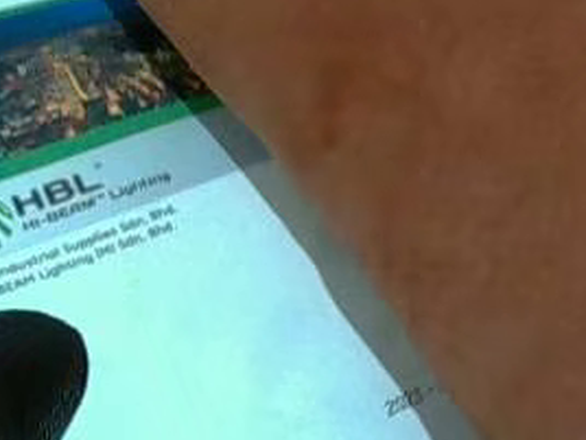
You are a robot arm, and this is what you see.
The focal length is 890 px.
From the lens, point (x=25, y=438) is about 8.6cm away.
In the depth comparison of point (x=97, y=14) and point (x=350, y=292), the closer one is point (x=350, y=292).
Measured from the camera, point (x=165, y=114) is 35.8cm away.
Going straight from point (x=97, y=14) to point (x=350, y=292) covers 17.0cm.
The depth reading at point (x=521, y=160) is 24.7cm.
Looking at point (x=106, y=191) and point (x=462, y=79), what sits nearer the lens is point (x=462, y=79).
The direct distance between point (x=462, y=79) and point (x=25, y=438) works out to 19.9cm.
